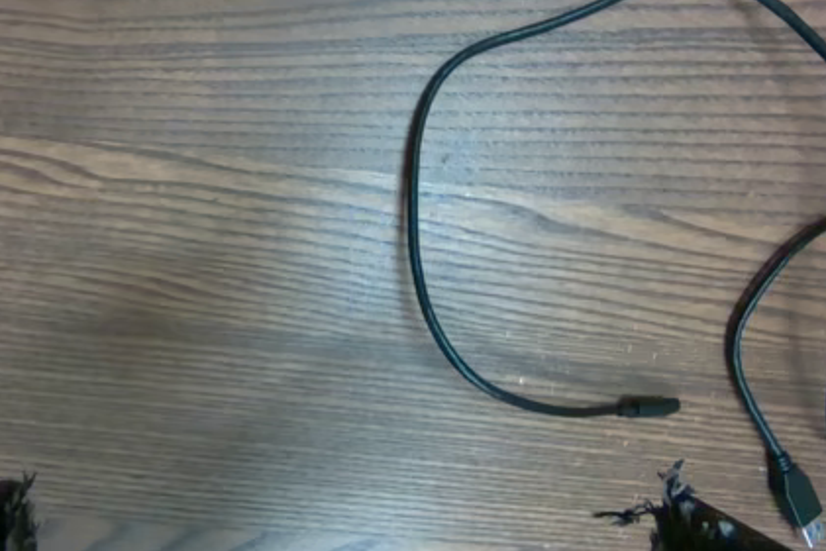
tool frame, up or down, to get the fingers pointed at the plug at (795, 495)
Down
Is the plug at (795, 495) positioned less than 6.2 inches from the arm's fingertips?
No
